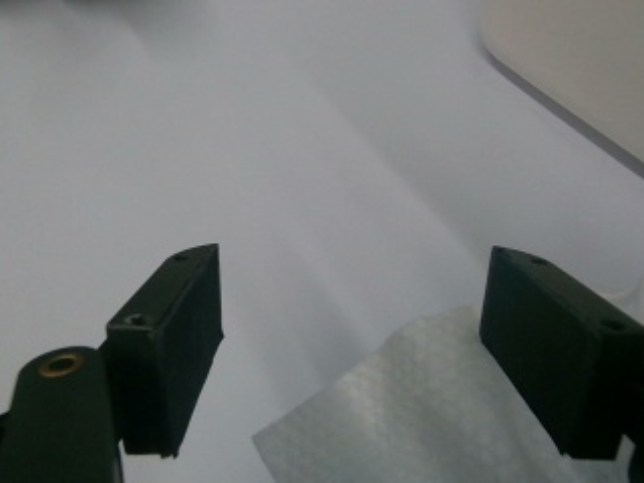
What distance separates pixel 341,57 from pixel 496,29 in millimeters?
86 mm
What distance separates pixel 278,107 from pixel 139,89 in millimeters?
95 mm
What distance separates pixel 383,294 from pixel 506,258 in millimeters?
99 mm
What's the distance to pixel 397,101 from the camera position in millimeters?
239 mm
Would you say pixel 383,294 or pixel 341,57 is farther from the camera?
pixel 341,57
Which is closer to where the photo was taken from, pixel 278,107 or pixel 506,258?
pixel 506,258
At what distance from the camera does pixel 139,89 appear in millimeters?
271 mm
